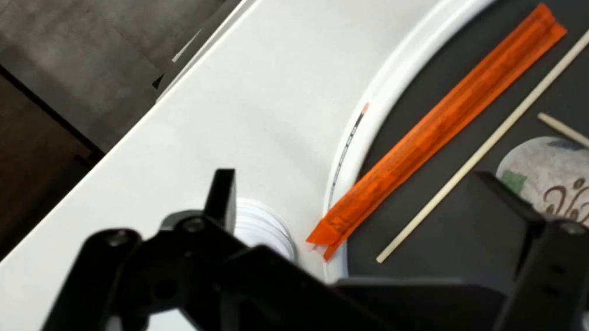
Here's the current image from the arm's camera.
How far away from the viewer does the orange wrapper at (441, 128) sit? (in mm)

Maybe 275 mm.

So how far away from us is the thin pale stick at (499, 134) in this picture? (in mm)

I'd estimate 282 mm.

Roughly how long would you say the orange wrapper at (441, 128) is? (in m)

It measures roughly 0.211 m.

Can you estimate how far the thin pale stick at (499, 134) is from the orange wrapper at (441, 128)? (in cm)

Best guess: 4.2 cm.

